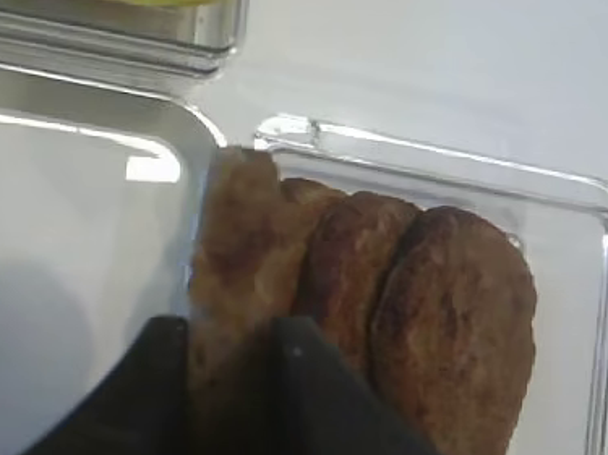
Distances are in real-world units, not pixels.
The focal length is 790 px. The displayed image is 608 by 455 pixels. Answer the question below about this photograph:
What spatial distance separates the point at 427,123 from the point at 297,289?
0.113m

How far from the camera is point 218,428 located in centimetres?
11.0

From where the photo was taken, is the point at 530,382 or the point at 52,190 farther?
the point at 530,382

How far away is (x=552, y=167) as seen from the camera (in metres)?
0.344

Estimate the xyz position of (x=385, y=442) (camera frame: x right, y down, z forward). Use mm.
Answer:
(8, 22, 83)

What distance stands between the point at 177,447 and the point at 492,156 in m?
0.259

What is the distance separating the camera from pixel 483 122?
33.6 cm

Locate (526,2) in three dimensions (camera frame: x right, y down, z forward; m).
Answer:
(0.094, -0.096, 0.347)

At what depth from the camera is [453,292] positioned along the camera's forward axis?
0.857 feet

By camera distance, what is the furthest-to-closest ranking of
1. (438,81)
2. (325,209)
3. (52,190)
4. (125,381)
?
(438,81) > (52,190) > (325,209) > (125,381)

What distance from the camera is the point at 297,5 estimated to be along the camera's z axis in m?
0.315

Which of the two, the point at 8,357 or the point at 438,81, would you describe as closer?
the point at 8,357

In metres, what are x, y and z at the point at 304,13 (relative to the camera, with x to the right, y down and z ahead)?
(0.000, -0.085, 0.315)

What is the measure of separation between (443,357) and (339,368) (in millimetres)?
165

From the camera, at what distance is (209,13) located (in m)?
0.260

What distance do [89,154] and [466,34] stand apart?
0.164 metres

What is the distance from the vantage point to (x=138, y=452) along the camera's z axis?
0.077 m

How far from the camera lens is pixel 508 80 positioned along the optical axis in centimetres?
34.1

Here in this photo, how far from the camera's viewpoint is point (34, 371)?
0.896ft

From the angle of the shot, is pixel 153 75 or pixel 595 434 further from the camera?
pixel 595 434

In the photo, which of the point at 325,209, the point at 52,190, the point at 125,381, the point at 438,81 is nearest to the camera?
the point at 125,381

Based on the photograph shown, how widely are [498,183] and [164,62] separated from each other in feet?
0.502

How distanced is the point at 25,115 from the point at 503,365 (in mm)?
196
